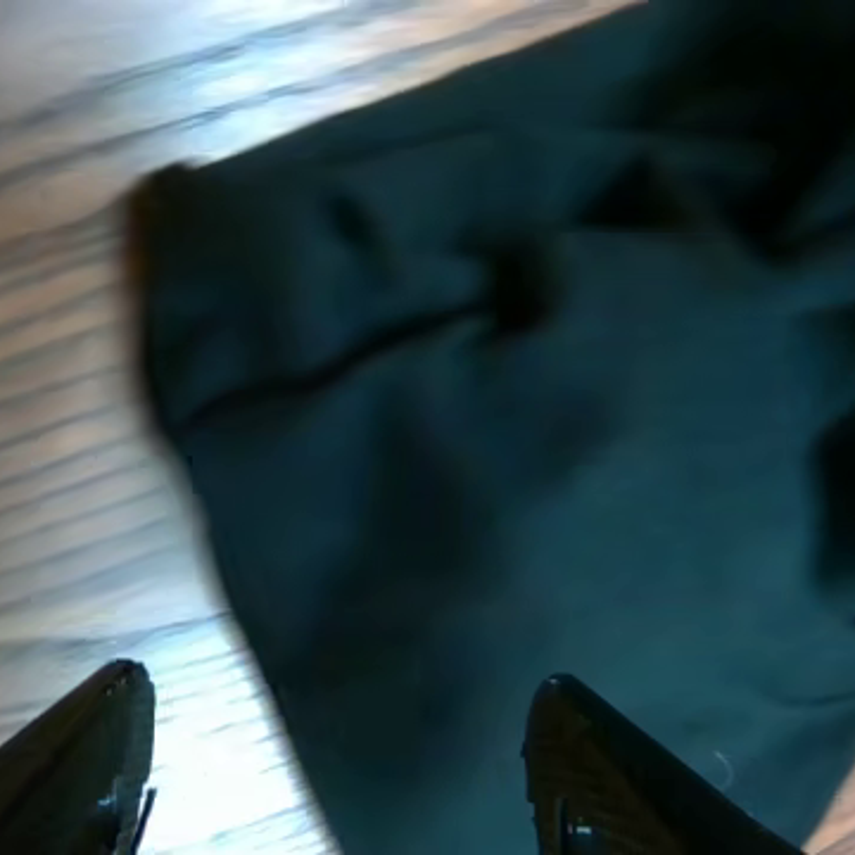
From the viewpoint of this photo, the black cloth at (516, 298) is 16.7 centimeters away.
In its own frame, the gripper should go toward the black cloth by 3.7 centimeters to the right and 2.4 centimeters up.
